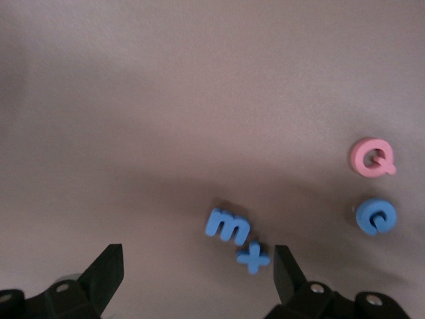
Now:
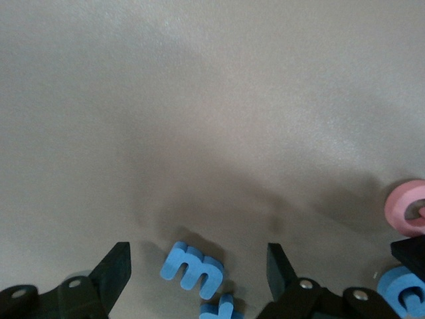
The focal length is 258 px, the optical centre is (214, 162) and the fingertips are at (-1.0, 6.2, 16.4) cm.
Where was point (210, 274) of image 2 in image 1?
[241, 226]
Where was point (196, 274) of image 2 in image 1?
[231, 228]
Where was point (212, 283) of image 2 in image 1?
[243, 232]
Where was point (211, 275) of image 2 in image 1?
[241, 227]
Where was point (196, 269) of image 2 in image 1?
[231, 224]
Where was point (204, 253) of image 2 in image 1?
[234, 213]
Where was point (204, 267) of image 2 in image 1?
[236, 222]
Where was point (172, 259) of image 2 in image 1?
[213, 220]
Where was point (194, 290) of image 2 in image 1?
[231, 240]
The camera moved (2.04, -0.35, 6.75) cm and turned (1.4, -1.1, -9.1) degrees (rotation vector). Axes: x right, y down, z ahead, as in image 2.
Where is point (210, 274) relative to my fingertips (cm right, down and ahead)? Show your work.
Match in image 1: (241, 226)
Lens distortion: small
Without the rotation = (241, 226) rotated by (-1.4, 1.1, 9.1) degrees = (235, 237)
Parallax in y = 237 − 274 = -37 px
Pixels from centre = 237 − 162 = 75 px
Depth = (focal length × move down − pixels from centre × move ahead) ÷ parallax = (258 × (-0.35) − 75 × 6.75) ÷ (-37) = (-90.3 − 506.25) ÷ (-37) = -596.55 ÷ (-37) = 16.1 cm
Right of the camera = (x − centre x) × depth ÷ focal length = (210 − 214) × 16.1 ÷ 258 = -0.2 cm
Down from the camera = (y − centre y) × depth ÷ focal length = (274 − 162) × 16.1 ÷ 258 = 7.0 cm
From the fingertips = (right, down, depth) − fingertips = (-0.2, 7.0, 16.1) − (-1.0, 6.2, 16.4) = (0.8, 0.8, -0.3) cm
Would closing now pinch that exact spot? yes
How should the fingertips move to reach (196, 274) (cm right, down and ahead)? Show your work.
Match in image 1: (231, 228)
Lens distortion: small
Without the rotation = (231, 228) rotated by (-1.4, 1.1, 9.1) degrees = (225, 237)
Parallax in y = 237 − 274 = -37 px
Pixels from centre = 237 − 162 = 75 px
Depth = (focal length × move down − pixels from centre × move ahead) ÷ parallax = (258 × (-0.35) − 75 × 6.75) ÷ (-37) = (-90.3 − 506.25) ÷ (-37) = -596.55 ÷ (-37) = 16.1 cm
Right of the camera = (x − centre x) × depth ÷ focal length = (196 − 214) × 16.1 ÷ 258 = -1.1 cm
Down from the camera = (y − centre y) × depth ÷ focal length = (274 − 162) × 16.1 ÷ 258 = 7.0 cm
From the fingertips = (right, down, depth) − fingertips = (-1.1, 7.0, 16.1) − (-1.0, 6.2, 16.4) = (-0.1, 0.8, -0.3) cm
Would closing now pinch that exact spot? yes
